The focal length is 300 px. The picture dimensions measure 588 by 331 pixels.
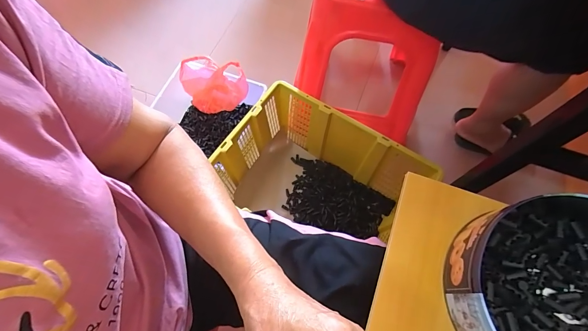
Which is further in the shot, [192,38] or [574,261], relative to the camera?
[192,38]

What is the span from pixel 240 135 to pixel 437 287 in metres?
0.561

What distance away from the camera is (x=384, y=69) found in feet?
3.743

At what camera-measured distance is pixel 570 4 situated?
0.453 metres

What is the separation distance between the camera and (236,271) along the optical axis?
24.4 centimetres

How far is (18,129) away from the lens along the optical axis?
6.37 inches

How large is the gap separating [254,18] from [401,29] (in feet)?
3.444

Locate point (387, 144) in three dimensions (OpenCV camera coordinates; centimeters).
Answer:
(22.5, -5.1, 70.9)

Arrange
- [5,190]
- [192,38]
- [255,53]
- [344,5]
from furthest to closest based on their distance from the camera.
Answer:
1. [192,38]
2. [255,53]
3. [344,5]
4. [5,190]

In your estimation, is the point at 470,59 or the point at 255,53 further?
the point at 255,53

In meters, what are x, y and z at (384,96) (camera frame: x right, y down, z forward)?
(0.376, -0.286, 1.230)

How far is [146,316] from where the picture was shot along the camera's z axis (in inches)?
12.08

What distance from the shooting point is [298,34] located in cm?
141.9

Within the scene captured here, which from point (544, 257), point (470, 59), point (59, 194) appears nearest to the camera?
point (59, 194)

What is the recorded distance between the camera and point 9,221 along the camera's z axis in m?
0.154

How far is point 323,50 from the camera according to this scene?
2.368 feet

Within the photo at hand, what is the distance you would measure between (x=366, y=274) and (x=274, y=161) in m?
0.586

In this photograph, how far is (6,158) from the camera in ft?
0.501

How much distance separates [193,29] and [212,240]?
174.8cm

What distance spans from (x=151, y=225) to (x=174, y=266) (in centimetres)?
6.0

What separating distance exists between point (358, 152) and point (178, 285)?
0.565m

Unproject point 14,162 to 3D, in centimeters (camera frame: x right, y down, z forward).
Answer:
(-14.7, -0.2, 15.6)

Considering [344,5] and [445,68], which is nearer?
[344,5]
